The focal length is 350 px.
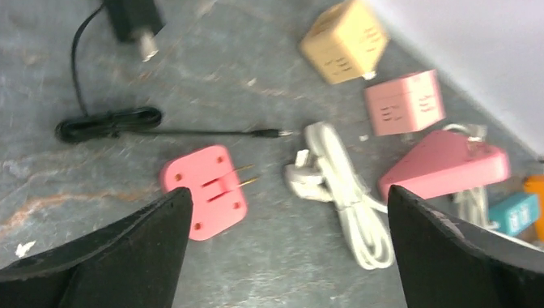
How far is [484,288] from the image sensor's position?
0.072 m

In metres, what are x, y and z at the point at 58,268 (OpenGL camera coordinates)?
(-0.042, -0.022, -0.071)

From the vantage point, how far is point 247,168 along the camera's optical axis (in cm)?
31.2

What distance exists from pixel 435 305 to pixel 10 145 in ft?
0.796

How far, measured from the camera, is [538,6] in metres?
0.383

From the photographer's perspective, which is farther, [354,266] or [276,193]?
[354,266]

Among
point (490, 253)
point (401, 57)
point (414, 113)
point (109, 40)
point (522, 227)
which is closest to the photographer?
point (490, 253)

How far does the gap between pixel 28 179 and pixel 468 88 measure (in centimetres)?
60.7

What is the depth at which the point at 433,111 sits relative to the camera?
1.265 ft

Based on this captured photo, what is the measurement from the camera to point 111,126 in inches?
9.20

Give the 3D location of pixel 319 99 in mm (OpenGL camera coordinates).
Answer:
(50, 57, -366)

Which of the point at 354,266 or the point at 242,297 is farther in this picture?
the point at 354,266

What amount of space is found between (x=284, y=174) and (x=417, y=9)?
0.945 ft

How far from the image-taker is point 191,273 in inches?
10.95

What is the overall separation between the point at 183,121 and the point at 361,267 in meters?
0.254

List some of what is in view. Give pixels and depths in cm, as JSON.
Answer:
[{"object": "flat pink two-pronged plug", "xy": [204, 191], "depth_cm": 27.1}]

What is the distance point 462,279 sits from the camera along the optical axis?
0.081 m

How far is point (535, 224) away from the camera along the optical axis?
0.697m
